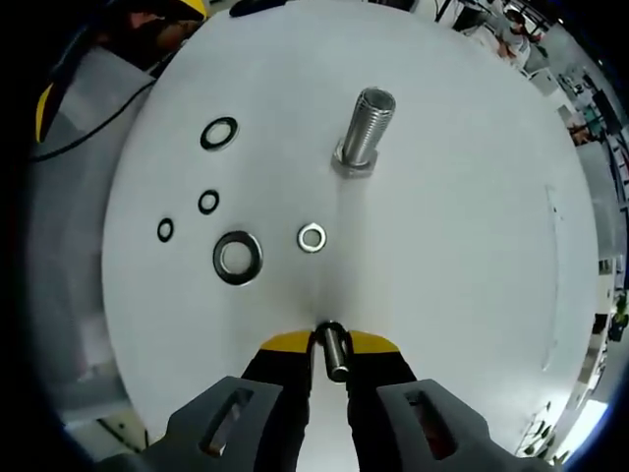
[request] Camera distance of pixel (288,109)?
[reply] 14.6 centimeters
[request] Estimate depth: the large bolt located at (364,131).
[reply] 9.7 centimeters
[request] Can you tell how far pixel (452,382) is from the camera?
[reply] 12.4 centimeters
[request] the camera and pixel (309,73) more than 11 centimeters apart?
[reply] Yes
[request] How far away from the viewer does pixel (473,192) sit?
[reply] 14.7 centimeters
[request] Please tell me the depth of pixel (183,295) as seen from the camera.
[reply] 12.3 centimeters
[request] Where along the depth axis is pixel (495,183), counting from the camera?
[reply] 15.1 centimeters
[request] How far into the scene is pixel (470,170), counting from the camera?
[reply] 15.0 centimeters
